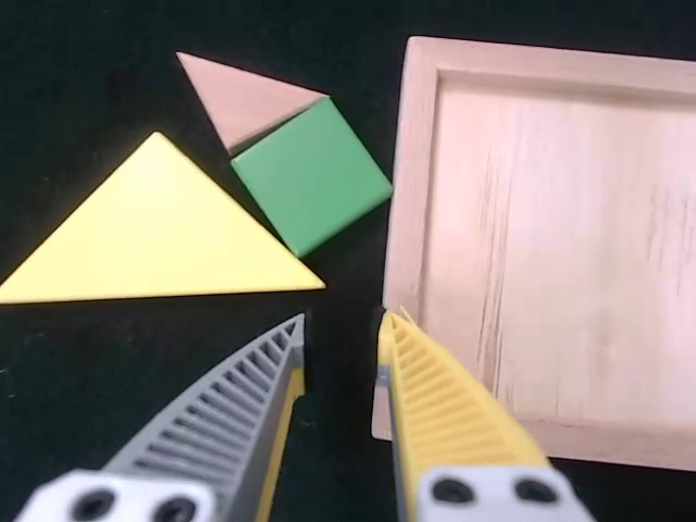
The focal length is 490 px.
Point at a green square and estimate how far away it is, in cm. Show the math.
Location: (310, 174)
Edges: (279, 128), (345, 225)
Span in pixels = √((345 - 279)² + (225 - 128)²) = 117 px
True span ≈ 3.8 cm
Depth = focal length × true span / span in pixels = 490 × 3.8 / 117 = 15.9 cm
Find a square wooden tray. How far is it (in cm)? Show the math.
Location: (542, 249)
Edges: (534, 434), (569, 52)
Span in pixels = √((569 - 534)² + (434 - 52)²) = 384 px
True span ≈ 12.4 cm
Depth = focal length × true span / span in pixels = 490 × 12.4 / 384 = 15.8 cm
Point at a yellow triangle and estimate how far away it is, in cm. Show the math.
Location: (158, 231)
Edges: (154, 133), (162, 295)
Span in pixels = √((162 - 154)² + (295 - 133)²) = 162 px
True span ≈ 5.4 cm
Depth = focal length × true span / span in pixels = 490 × 5.4 / 162 = 16.3 cm
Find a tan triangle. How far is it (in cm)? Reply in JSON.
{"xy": [245, 103], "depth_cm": 16.3}
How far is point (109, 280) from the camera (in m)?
0.156
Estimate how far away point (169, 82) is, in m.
0.167
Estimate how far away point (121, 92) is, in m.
0.166
